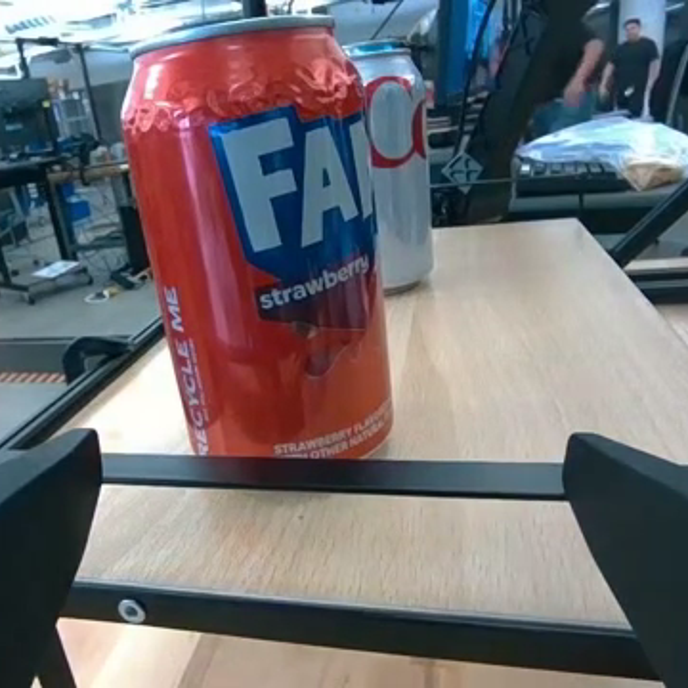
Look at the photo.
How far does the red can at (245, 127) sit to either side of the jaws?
Left: 1.9 cm.
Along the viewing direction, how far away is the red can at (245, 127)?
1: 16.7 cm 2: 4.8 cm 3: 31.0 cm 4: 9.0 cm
1
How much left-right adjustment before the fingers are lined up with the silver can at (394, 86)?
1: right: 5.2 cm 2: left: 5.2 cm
1
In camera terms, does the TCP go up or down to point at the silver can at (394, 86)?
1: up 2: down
1
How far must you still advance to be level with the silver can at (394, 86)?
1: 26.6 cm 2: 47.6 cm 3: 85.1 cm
1
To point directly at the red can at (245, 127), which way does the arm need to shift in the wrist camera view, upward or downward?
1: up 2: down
1
